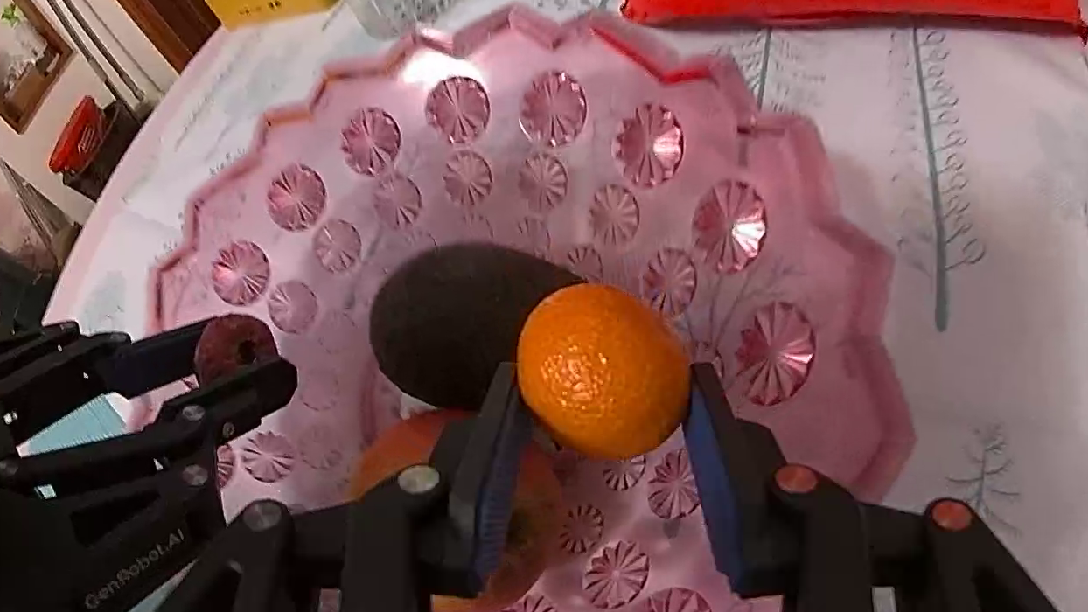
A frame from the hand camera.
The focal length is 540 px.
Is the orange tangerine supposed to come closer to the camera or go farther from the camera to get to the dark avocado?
farther
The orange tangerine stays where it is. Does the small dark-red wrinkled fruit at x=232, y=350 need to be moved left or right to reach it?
right
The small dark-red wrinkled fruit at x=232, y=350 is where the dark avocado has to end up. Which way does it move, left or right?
left
